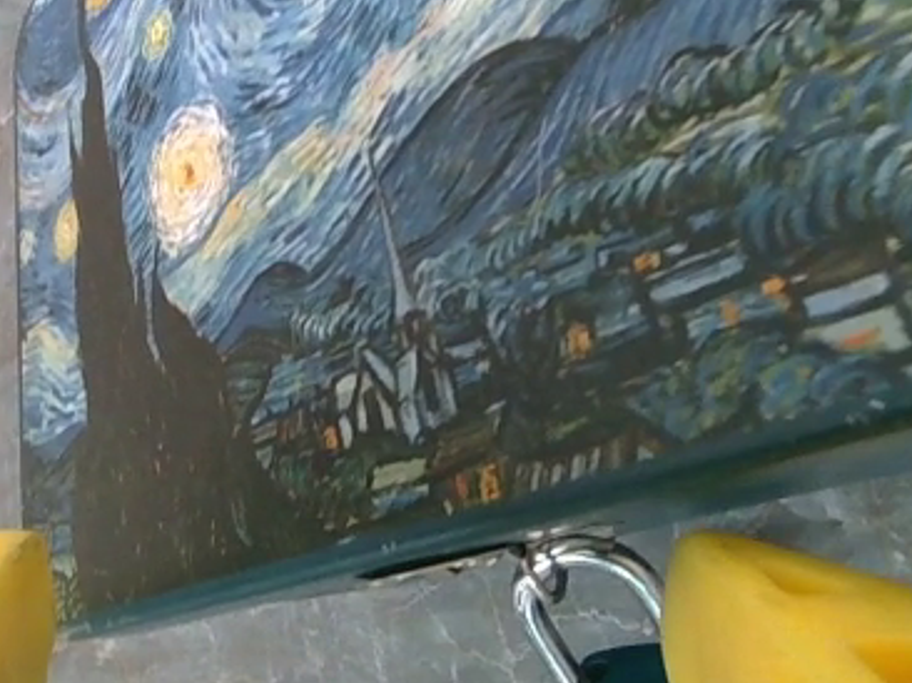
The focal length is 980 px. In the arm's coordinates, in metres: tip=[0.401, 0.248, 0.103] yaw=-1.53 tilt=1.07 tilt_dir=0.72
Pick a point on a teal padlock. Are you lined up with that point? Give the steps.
Teal padlock: pixel (621, 681)
Where the gripper would land if lowered vertically: (434, 573)
Offset right in the image ≈ -0.012 m, after correcting for the viewing angle (in raw pixels, the point is right of the landing spot)
Offset up in the image ≈ -0.016 m
Image right, in the arm's axes = (cos(yaw), sin(yaw)) = (cos(-1.53), sin(-1.53)) = (0.041, -0.999)
Image up, in the arm's axes = (-sin(yaw), cos(yaw)) = (0.999, 0.041)
Move = offset right * image right + offset up * image up = -0.012 * (0.041, -0.999) + (-0.016) * (0.999, 0.041) = (-0.016, 0.011) m
Goal = tip + move = (0.401, 0.248) + (-0.016, 0.011) = (0.385, 0.259) m
Distance to move = sqrt((-0.016)^2 + 0.011^2) = 0.019 m
Lined up (within 0.02 m)? 0.019 < 0.02, so yes
